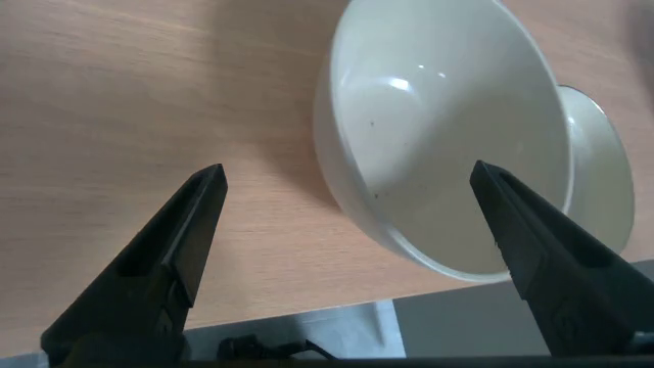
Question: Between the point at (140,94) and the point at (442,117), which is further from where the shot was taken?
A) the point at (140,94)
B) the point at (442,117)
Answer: B

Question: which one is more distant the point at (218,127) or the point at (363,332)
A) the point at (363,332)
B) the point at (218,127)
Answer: A

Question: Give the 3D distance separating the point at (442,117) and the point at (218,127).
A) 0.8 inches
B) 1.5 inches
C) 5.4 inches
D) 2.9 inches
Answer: C

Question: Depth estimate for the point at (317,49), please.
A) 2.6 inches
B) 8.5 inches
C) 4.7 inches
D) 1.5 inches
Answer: B

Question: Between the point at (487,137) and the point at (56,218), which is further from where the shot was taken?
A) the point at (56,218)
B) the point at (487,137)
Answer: B

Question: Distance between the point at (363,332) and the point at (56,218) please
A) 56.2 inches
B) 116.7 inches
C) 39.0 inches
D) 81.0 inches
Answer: C

